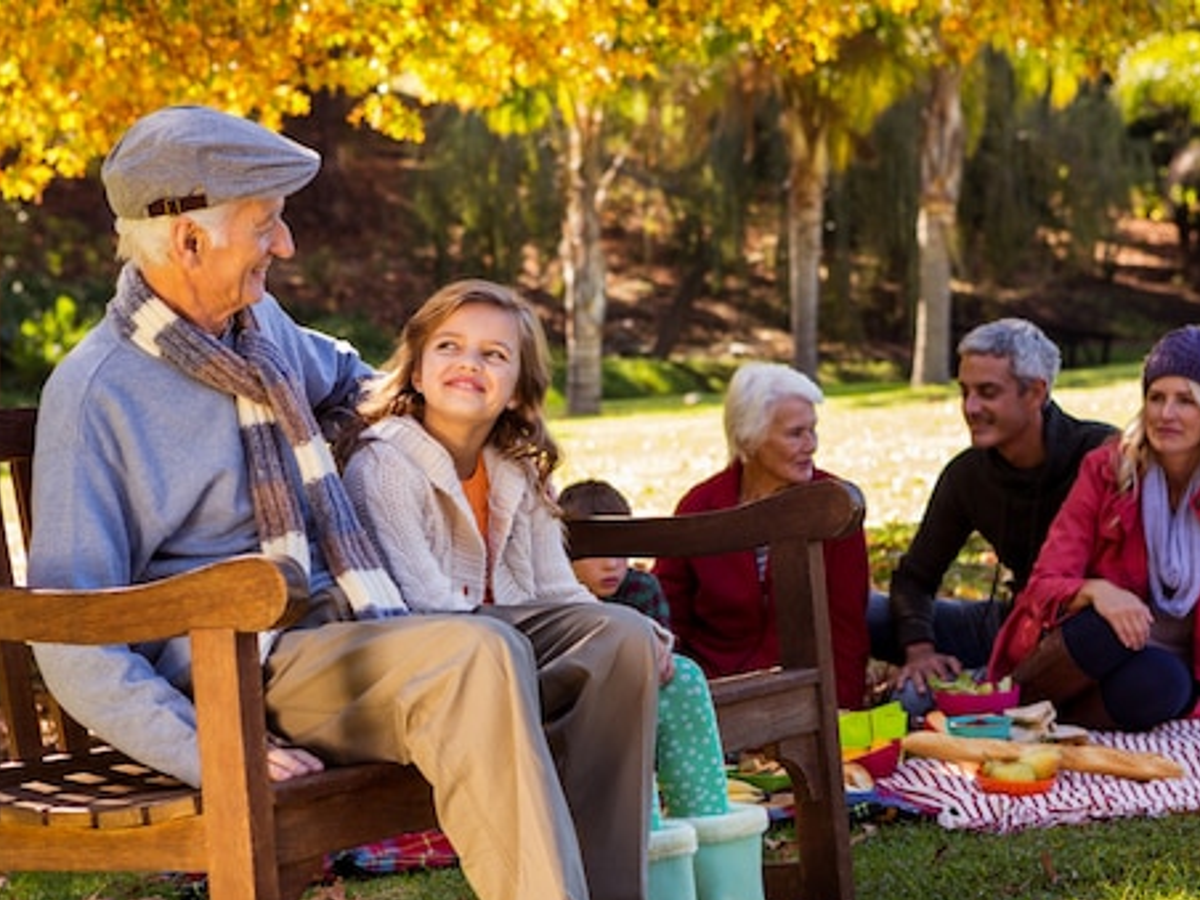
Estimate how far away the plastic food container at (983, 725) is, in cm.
623.0
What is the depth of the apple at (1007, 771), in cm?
569.1
